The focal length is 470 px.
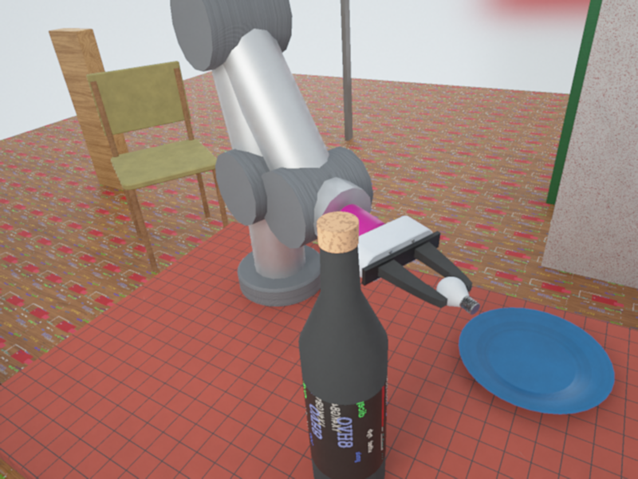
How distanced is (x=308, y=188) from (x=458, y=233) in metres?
1.93

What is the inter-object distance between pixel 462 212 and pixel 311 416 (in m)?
2.29

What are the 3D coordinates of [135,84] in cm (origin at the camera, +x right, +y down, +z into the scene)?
(-86.7, -73.2, 220.0)

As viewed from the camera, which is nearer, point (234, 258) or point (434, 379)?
point (434, 379)

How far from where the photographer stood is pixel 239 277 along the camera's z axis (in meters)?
0.74

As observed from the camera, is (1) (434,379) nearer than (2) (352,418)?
No

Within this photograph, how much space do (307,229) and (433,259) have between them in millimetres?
160

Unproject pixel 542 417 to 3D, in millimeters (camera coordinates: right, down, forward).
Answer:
(255, 202, 532)

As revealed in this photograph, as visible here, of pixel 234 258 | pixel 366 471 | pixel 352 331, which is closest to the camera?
pixel 352 331

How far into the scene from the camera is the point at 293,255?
71.8 centimetres

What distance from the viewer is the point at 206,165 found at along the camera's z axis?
2.13m

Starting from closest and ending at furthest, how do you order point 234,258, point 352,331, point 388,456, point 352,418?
point 352,331, point 352,418, point 388,456, point 234,258

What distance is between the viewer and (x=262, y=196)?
2.041 feet

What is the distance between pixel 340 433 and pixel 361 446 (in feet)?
0.09

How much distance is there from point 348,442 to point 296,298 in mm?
329

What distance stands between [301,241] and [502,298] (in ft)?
1.10

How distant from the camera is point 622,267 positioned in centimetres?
190.7

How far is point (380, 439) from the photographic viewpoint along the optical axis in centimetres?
42.8

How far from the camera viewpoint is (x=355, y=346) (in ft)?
1.18

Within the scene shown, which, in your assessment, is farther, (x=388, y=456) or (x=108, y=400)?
(x=108, y=400)

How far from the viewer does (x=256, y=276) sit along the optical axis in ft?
2.42

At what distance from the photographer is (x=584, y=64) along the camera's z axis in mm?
2171

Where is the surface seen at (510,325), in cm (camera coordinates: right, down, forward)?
(26.5, 11.9, 64.8)
